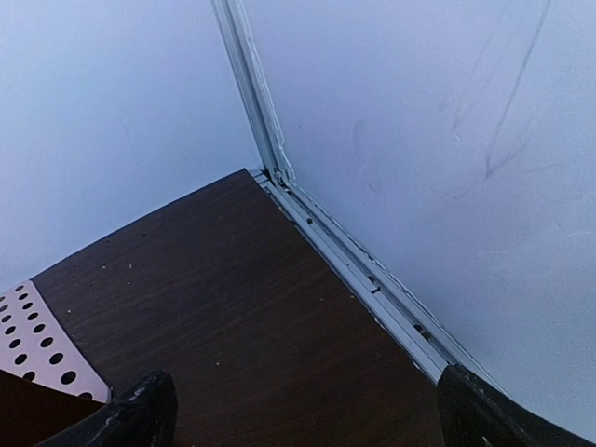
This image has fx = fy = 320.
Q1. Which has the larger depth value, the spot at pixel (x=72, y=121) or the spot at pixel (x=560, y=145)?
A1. the spot at pixel (x=72, y=121)

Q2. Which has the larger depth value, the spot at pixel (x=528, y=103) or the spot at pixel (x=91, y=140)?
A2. the spot at pixel (x=91, y=140)

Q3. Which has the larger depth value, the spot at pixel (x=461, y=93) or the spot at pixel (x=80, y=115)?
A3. the spot at pixel (x=80, y=115)

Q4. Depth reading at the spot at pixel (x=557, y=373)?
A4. 136 millimetres

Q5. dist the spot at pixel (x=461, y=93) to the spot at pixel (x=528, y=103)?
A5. 43 millimetres

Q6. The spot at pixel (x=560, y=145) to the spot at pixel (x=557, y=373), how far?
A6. 139 millimetres

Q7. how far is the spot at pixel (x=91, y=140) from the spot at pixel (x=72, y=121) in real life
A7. 45 millimetres

